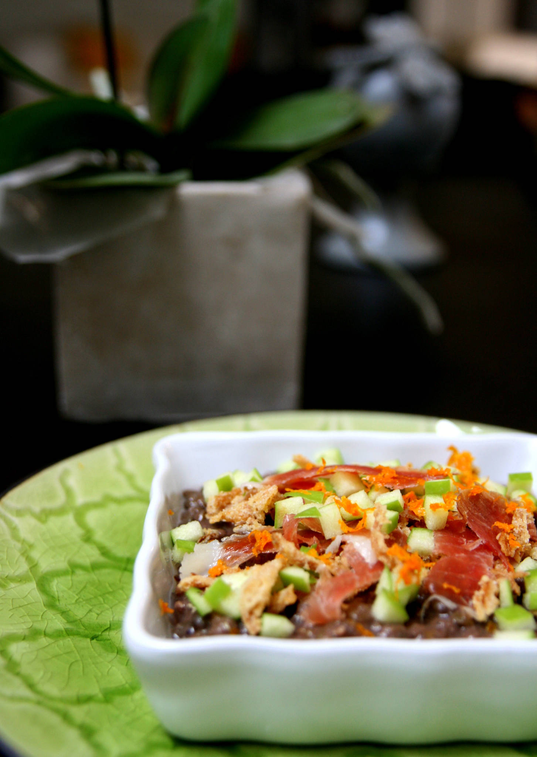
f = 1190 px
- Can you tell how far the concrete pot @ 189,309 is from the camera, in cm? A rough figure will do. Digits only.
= 54
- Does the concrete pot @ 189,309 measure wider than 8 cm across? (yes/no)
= Yes.
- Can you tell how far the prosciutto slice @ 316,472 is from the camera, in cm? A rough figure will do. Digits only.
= 42
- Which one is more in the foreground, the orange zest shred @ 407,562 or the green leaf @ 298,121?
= orange zest shred
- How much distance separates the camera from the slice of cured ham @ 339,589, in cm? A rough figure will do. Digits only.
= 36
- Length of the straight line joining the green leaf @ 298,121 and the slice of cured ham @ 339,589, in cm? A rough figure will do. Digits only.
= 27
